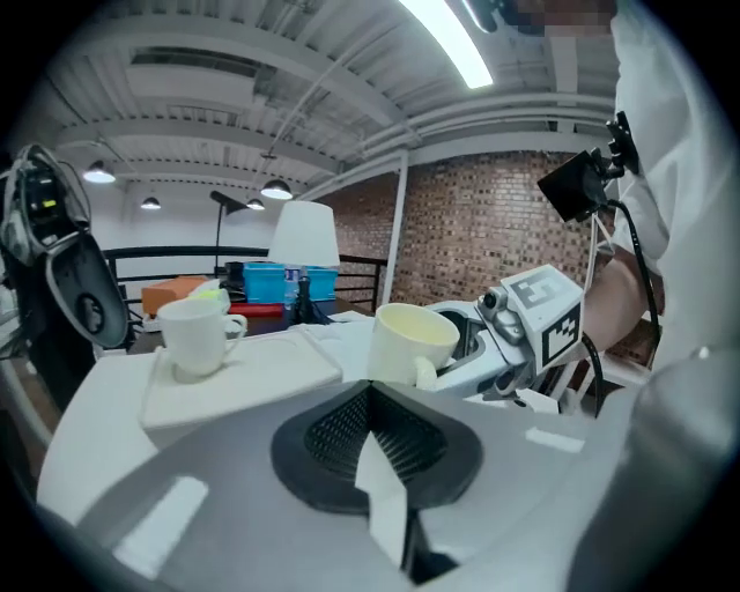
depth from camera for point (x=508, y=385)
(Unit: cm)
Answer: The camera is 13.1 cm from point (x=508, y=385).
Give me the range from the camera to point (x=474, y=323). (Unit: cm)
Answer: That's 18.1 cm.
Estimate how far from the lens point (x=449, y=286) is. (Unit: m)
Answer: About 1.906 m from the camera.
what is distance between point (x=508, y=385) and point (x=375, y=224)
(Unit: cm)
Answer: roughly 281.3 cm
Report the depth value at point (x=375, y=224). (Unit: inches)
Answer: The camera is 105.2 in from point (x=375, y=224).
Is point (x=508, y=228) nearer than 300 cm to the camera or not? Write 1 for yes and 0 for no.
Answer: 1
